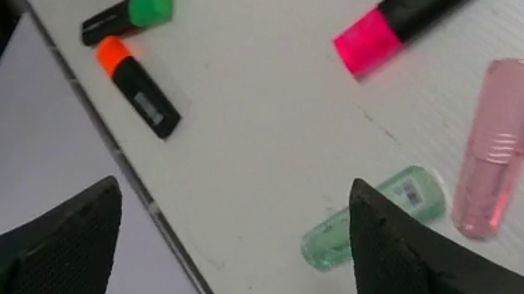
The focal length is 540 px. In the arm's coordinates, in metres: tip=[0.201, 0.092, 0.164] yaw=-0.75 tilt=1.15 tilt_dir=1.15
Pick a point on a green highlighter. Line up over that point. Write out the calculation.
Green highlighter: at (415, 190)
Spot straight below the gripper: (422, 203)
Gap right in the picture: about 0.001 m
Gap up in the picture: about 0.006 m
Picture right, in the arm's axes = (cos(yaw), sin(yaw)) = (cos(-0.75), sin(-0.75)) = (0.732, -0.682)
Picture up, in the arm's axes = (-sin(yaw), cos(yaw)) = (0.682, 0.732)
Move = gap right * picture right + gap up * picture up = 0.001 * (0.732, -0.682) + 0.006 * (0.682, 0.732) = (0.005, 0.004) m
Target = tip + move = (0.201, 0.092) + (0.005, 0.004) = (0.206, 0.096) m
Length of the move = sqrt(0.005^2 + 0.004^2) = 0.006 m
Lined up before the move (within 0.02 m)? 0.006 < 0.02, so yes
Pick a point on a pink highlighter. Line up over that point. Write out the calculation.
Pink highlighter: at (516, 88)
Spot straight below the gripper: (422, 203)
Gap right in the picture: about 0.051 m
Gap up in the picture: about 0.051 m
Picture right, in the arm's axes = (cos(yaw), sin(yaw)) = (cos(-0.75), sin(-0.75)) = (0.732, -0.682)
Picture up, in the arm's axes = (-sin(yaw), cos(yaw)) = (0.682, 0.732)
Move = gap right * picture right + gap up * picture up = 0.051 * (0.732, -0.682) + 0.051 * (0.682, 0.732) = (0.072, 0.003) m
Target = tip + move = (0.201, 0.092) + (0.072, 0.003) = (0.273, 0.095) m
Length of the move = sqrt(0.072^2 + 0.003^2) = 0.072 m
Lined up before the move (within 0.02 m)? 0.072 >= 0.02, so no
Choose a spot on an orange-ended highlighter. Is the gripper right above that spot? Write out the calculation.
Orange-ended highlighter: at (129, 75)
Spot straight below the gripper: (422, 203)
Gap right in the picture: about -0.219 m
Gap up in the picture: about 0.099 m
Picture right, in the arm's axes = (cos(yaw), sin(yaw)) = (cos(-0.75), sin(-0.75)) = (0.732, -0.682)
Picture up, in the arm's axes = (-sin(yaw), cos(yaw)) = (0.682, 0.732)
Move = gap right * picture right + gap up * picture up = -0.219 * (0.732, -0.682) + 0.099 * (0.682, 0.732) = (-0.093, 0.222) m
Target = tip + move = (0.201, 0.092) + (-0.093, 0.222) = (0.108, 0.314) m
Length of the move = sqrt((-0.093)^2 + 0.222^2) = 0.241 m
Lined up (within 0.02 m)? 0.241 >= 0.02, so no
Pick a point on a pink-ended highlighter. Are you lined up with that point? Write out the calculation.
Pink-ended highlighter: at (409, 12)
Spot straight below the gripper: (422, 203)
Gap right in the picture: about 0.002 m
Gap up in the picture: about 0.098 m
Picture right, in the arm's axes = (cos(yaw), sin(yaw)) = (cos(-0.75), sin(-0.75)) = (0.732, -0.682)
Picture up, in the arm's axes = (-sin(yaw), cos(yaw)) = (0.682, 0.732)
Move = gap right * picture right + gap up * picture up = 0.002 * (0.732, -0.682) + 0.098 * (0.682, 0.732) = (0.068, 0.070) m
Target = tip + move = (0.201, 0.092) + (0.068, 0.070) = (0.269, 0.162) m
Length of the move = sqrt(0.068^2 + 0.070^2) = 0.098 m
Lined up (within 0.02 m)? 0.098 >= 0.02, so no
